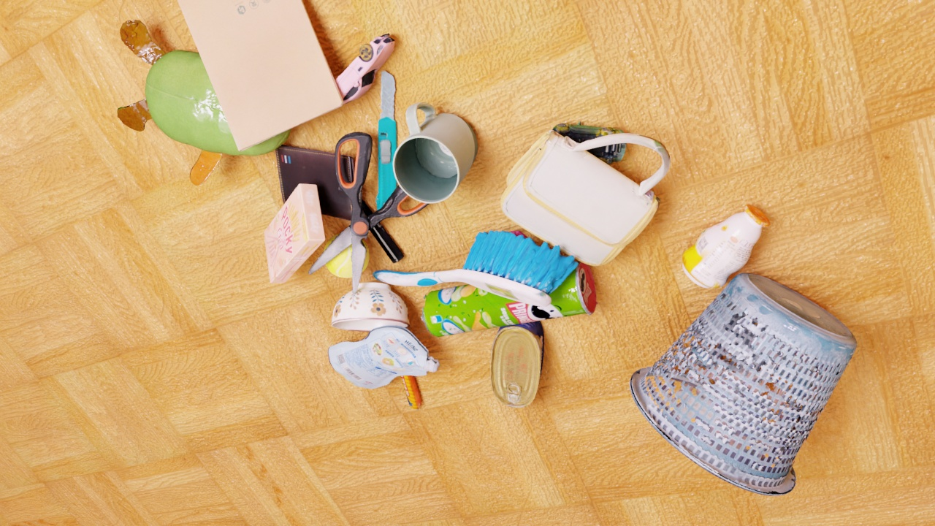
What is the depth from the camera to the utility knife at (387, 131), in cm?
89.0
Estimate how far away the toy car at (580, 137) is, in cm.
80.2
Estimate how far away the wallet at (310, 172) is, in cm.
92.8
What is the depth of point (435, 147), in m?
0.777
